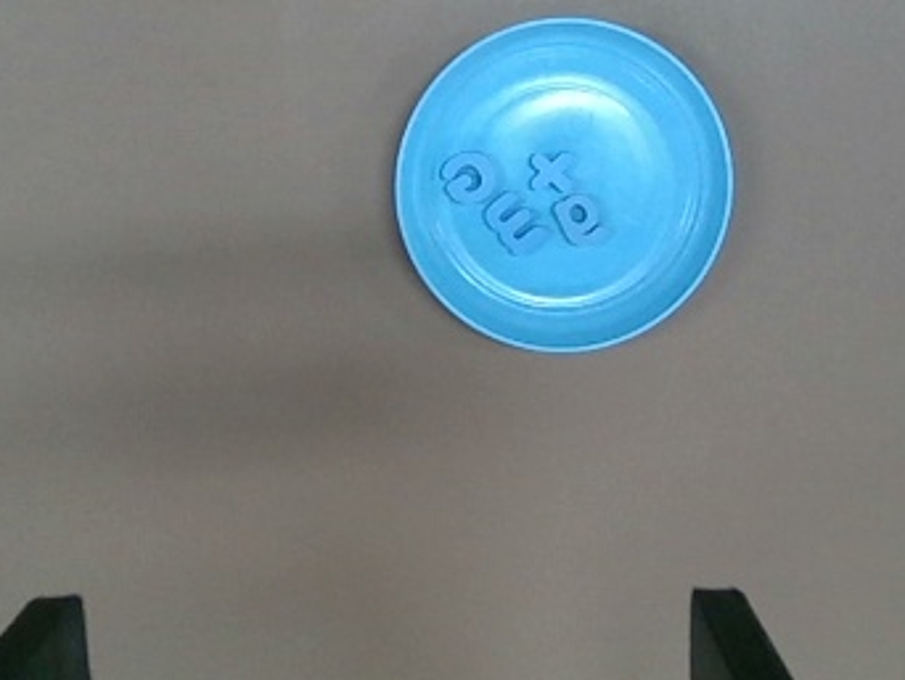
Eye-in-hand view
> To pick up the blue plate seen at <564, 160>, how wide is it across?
197 millimetres
